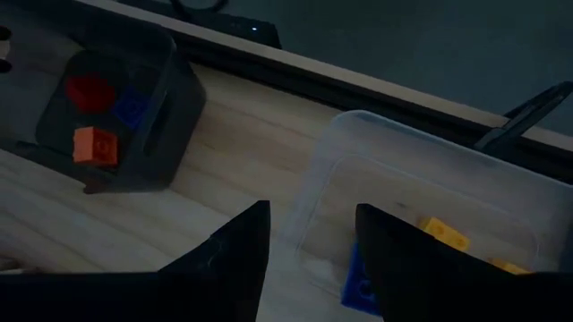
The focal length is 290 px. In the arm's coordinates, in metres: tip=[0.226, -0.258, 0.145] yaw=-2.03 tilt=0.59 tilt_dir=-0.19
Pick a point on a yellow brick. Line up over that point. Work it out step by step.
Yellow brick: at (432, 224)
Going straight down, the gripper lands at: (331, 219)
Error right in the picture ≈ 0.077 m
Error up in the picture ≈ -0.005 m
Picture right, in the arm's axes = (cos(yaw), sin(yaw)) = (cos(-2.03), sin(-2.03)) = (-0.443, -0.896)
Picture up, in the arm's axes = (-sin(yaw), cos(yaw)) = (0.896, -0.443)
Move = error right × picture right + error up × picture up = 0.077 × (-0.443, -0.896) + (-0.005) × (0.896, -0.443) = (-0.039, -0.067) m
New position = tip + move = (0.226, -0.258) + (-0.039, -0.067) = (0.187, -0.325) m
Length of the move = √((-0.039)² + (-0.067)²) = 0.078 m
Lined up before moving (within 0.02 m)? 0.078 ≥ 0.02, so no
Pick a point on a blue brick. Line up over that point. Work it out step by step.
Blue brick: at (359, 300)
Going straight down, the gripper lands at: (331, 219)
Error right in the picture ≈ 0.020 m
Error up in the picture ≈ -0.060 m
Picture right, in the arm's axes = (cos(yaw), sin(yaw)) = (cos(-2.03), sin(-2.03)) = (-0.443, -0.896)
Picture up, in the arm's axes = (-sin(yaw), cos(yaw)) = (0.896, -0.443)
Move = error right × picture right + error up × picture up = 0.020 × (-0.443, -0.896) + (-0.060) × (0.896, -0.443) = (-0.063, 0.009) m
New position = tip + move = (0.226, -0.258) + (-0.063, 0.009) = (0.163, -0.249) m
Length of the move = √((-0.063)² + 0.009²) = 0.064 m
Lined up before moving (within 0.02 m)? 0.064 ≥ 0.02, so no
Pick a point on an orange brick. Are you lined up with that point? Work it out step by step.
Orange brick: at (94, 139)
Going straight down, the gripper lands at: (331, 219)
Error right in the picture ≈ -0.216 m
Error up in the picture ≈ 0.073 m
Picture right, in the arm's axes = (cos(yaw), sin(yaw)) = (cos(-2.03), sin(-2.03)) = (-0.443, -0.896)
Picture up, in the arm's axes = (-sin(yaw), cos(yaw)) = (0.896, -0.443)
Move = error right × picture right + error up × picture up = -0.216 × (-0.443, -0.896) + 0.073 × (0.896, -0.443) = (0.161, 0.161) m
New position = tip + move = (0.226, -0.258) + (0.161, 0.161) = (0.387, -0.097) m
Length of the move = √(0.161² + 0.161²) = 0.228 m
Lined up (within 0.02 m)? 0.228 ≥ 0.02, so no
